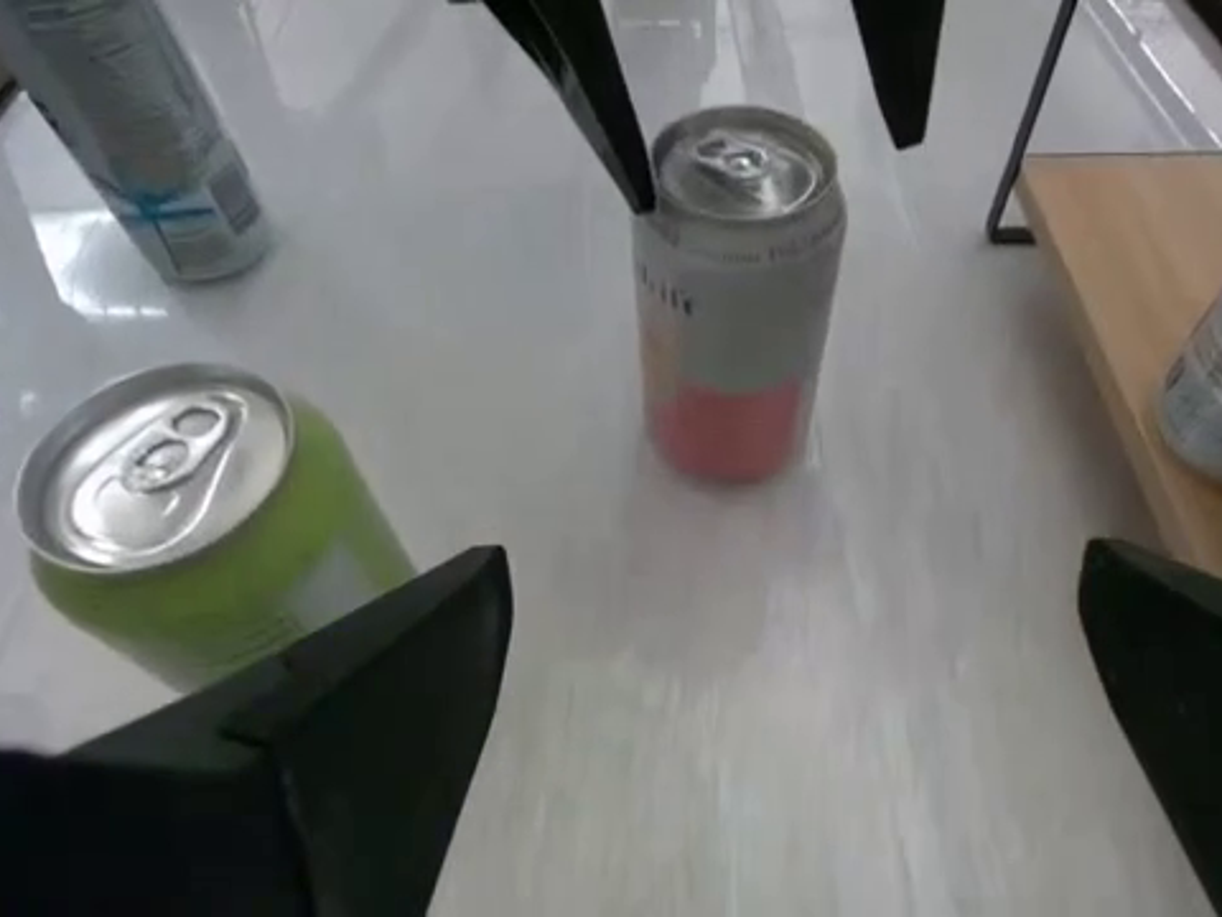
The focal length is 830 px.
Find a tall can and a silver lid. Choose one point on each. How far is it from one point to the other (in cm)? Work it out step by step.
Tall can: pixel (739, 240), depth ≈ 23.0 cm
Silver lid: pixel (156, 467), depth ≈ 17.4 cm
Difference in the image plane ≈ 13.9 cm
Depth difference = 23.0 - 17.4 = 5.6 cm
Straight-line distance = sqrt(difference in the image plane^2 + depth difference^2) = sqrt(13.9^2 + 5.6^2) = 15.0 cm
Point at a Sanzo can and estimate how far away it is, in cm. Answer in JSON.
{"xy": [215, 543], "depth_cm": 16.5}
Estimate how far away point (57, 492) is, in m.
0.172
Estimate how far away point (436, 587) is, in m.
0.090
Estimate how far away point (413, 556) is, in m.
0.300
